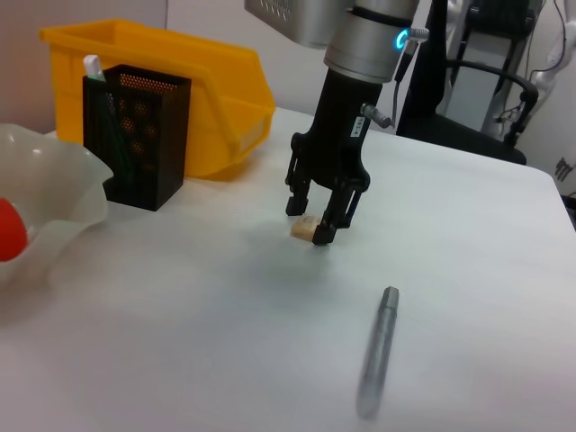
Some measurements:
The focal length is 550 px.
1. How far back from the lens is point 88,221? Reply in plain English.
It's roughly 37.5 centimeters from the lens.
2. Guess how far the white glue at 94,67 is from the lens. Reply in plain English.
It's about 45.9 centimeters away.
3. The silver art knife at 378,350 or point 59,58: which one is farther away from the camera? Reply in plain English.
Point 59,58 is the more distant one.
